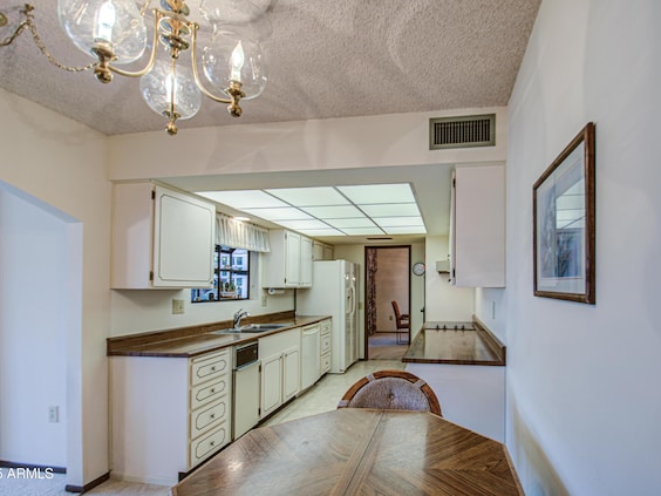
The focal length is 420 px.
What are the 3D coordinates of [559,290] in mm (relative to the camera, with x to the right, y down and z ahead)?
(676, 124, 1223)

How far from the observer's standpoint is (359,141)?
2622 millimetres

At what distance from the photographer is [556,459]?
128 centimetres

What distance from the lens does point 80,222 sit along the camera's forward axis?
288cm

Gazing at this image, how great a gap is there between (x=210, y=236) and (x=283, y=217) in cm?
103

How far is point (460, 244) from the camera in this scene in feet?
8.44

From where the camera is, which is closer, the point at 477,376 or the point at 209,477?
the point at 209,477

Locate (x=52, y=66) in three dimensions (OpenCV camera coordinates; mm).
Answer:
(-1369, -895, 2136)

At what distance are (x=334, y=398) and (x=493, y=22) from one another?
4301 mm

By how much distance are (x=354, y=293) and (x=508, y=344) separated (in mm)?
4636

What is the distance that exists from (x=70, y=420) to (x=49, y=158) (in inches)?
66.2

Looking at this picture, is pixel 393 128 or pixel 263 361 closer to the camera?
pixel 393 128

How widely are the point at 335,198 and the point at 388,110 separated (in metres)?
1.12

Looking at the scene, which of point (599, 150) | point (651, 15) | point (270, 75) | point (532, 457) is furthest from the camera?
point (270, 75)

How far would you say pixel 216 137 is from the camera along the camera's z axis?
287 cm

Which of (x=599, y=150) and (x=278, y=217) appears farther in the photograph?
(x=278, y=217)

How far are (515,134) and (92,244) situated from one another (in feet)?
9.01

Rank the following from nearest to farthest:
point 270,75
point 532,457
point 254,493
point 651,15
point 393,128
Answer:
point 651,15, point 254,493, point 532,457, point 270,75, point 393,128

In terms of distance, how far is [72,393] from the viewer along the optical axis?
284cm

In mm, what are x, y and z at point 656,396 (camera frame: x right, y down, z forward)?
(540, 246, 680)

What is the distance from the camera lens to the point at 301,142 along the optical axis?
2.72 meters

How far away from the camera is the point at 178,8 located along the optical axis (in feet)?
4.49

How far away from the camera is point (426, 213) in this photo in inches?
162
